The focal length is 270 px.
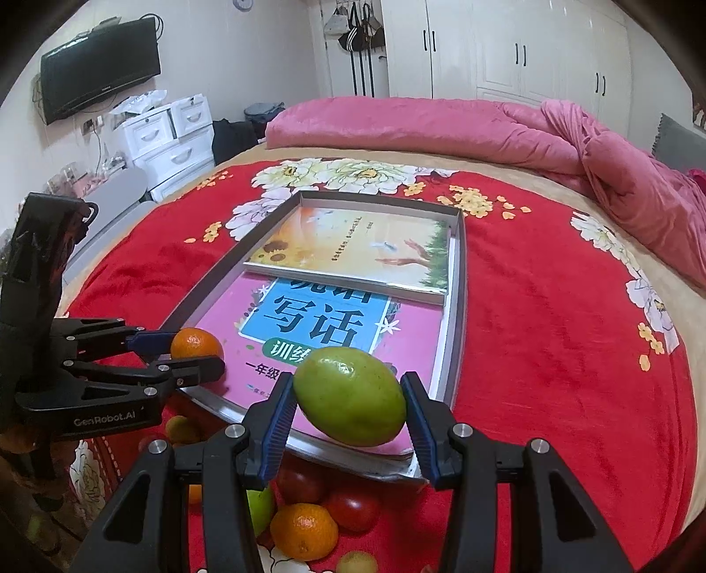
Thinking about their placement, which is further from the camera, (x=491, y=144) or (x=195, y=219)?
(x=491, y=144)

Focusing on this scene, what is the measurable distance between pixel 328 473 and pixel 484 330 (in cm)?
16.1

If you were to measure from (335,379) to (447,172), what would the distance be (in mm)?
452

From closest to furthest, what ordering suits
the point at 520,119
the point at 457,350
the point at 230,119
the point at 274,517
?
the point at 274,517
the point at 457,350
the point at 520,119
the point at 230,119

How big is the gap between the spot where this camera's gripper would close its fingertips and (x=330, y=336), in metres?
0.086

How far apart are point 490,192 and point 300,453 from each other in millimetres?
428

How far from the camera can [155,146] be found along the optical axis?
3.018 ft

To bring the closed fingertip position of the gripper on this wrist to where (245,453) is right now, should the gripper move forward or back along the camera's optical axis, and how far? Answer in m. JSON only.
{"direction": "back", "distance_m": 0.060}

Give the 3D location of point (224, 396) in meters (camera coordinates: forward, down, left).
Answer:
(0.179, 0.066, 0.093)

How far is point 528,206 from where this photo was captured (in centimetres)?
32.3

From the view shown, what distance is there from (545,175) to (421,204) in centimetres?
49.9

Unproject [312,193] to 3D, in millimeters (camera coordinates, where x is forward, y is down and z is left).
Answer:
(354, -162, 52)

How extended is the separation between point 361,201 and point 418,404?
0.997ft

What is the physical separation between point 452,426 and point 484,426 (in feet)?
0.327

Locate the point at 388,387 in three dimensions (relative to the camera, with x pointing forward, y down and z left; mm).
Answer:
(101, 31, -15)

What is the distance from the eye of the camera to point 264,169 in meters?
0.489

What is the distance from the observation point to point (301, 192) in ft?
1.176

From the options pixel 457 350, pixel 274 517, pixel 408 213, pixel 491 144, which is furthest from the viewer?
pixel 491 144

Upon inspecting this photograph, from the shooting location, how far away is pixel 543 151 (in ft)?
1.484

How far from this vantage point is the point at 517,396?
0.161 metres

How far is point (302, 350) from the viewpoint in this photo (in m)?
0.204

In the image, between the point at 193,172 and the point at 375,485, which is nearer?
the point at 375,485

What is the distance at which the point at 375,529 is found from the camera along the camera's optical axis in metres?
0.117

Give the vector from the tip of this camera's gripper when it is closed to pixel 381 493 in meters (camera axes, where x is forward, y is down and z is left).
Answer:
(0.003, 0.073, -0.018)

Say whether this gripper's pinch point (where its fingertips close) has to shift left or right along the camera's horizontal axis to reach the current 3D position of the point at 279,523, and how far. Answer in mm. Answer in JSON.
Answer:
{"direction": "left", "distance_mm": 40}

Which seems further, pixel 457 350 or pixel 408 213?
pixel 408 213

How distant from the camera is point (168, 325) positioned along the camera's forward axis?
0.196m
